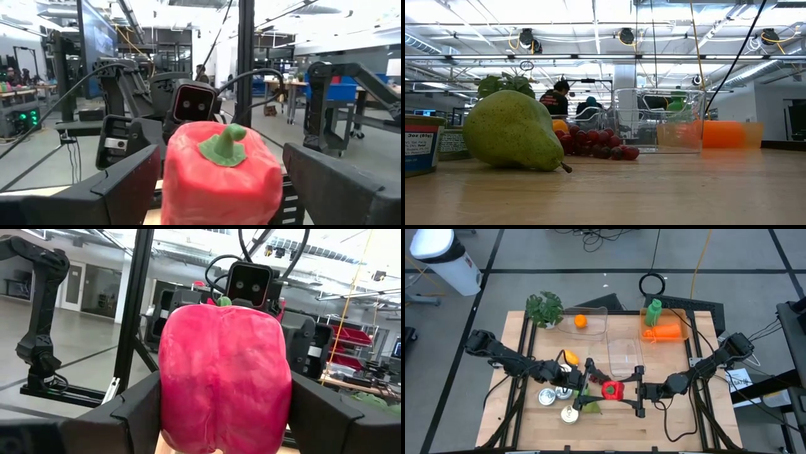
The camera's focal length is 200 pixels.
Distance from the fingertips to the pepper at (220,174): 18 millimetres.
